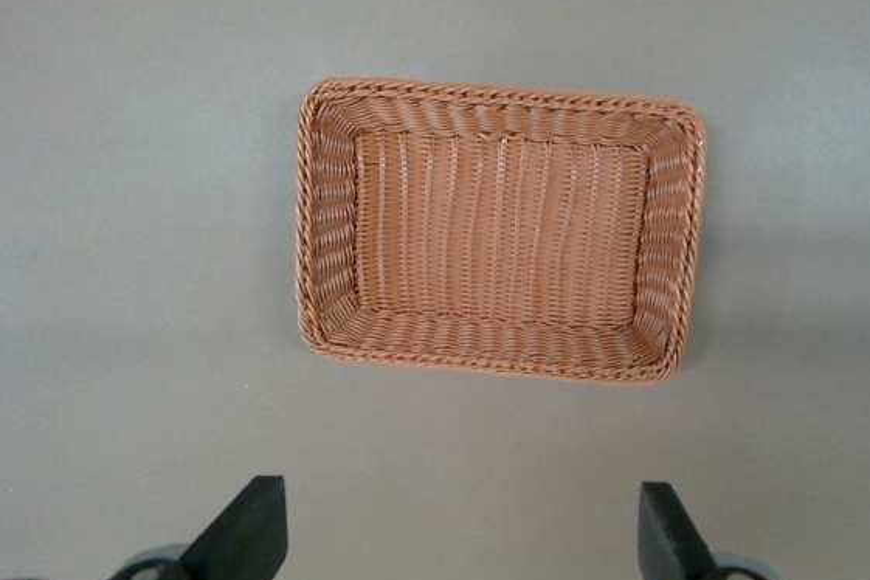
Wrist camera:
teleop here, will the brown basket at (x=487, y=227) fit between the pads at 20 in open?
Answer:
Yes
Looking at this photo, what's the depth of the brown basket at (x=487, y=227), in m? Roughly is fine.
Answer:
0.58
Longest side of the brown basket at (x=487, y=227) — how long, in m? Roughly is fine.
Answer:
0.35
